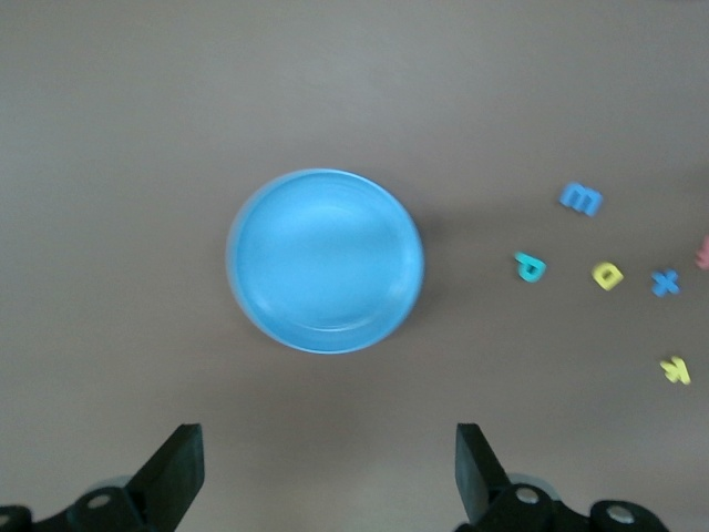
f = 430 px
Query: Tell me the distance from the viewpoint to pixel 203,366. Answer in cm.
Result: 50.5 centimetres
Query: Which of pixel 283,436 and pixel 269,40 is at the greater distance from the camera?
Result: Pixel 283,436
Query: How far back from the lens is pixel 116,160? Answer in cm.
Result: 44.2 centimetres
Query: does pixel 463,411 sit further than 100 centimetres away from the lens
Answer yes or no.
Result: No
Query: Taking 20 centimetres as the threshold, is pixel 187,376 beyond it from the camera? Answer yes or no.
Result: Yes
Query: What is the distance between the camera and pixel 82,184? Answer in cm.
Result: 44.9 centimetres
